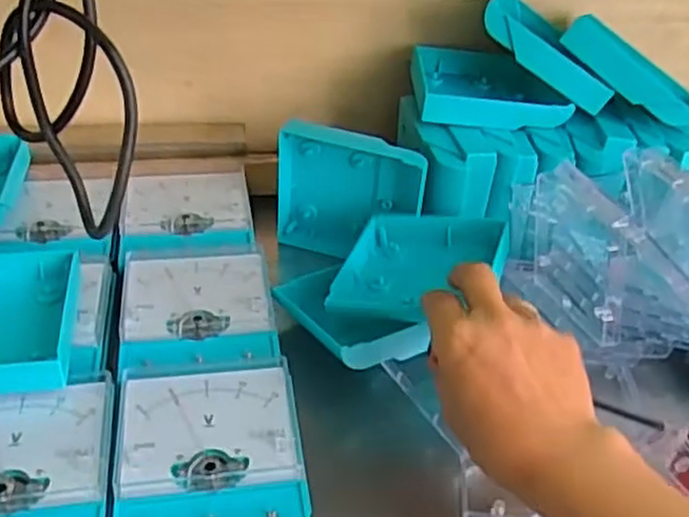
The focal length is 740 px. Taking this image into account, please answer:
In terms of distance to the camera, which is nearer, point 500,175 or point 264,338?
point 264,338

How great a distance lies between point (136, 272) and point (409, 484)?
23.3 centimetres

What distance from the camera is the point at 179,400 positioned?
0.43 m

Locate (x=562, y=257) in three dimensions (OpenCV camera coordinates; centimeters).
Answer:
(15.4, 0.0, 52.1)

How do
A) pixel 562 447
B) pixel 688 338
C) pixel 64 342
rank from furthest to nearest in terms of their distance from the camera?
pixel 688 338
pixel 64 342
pixel 562 447

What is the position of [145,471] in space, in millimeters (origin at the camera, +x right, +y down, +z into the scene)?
(-105, 112, 389)

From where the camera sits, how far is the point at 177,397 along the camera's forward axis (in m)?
0.43

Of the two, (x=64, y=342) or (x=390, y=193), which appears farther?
(x=390, y=193)

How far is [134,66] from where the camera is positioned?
626mm

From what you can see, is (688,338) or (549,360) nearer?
(549,360)

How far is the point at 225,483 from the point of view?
39.0 cm

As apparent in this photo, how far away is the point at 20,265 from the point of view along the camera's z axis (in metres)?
0.49

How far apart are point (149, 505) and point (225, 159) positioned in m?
0.32

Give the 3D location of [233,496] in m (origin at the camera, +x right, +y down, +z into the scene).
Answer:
(-0.058, 0.124, 0.385)

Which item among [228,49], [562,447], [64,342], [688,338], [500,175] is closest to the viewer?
[562,447]

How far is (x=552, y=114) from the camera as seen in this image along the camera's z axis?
560mm

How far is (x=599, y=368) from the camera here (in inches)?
19.57

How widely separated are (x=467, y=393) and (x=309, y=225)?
280 mm

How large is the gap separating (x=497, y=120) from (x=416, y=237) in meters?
0.11

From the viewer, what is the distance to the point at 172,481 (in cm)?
38.8

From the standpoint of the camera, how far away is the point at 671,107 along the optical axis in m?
0.54

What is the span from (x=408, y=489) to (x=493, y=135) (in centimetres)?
26.8

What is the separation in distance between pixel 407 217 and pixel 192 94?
0.763 feet
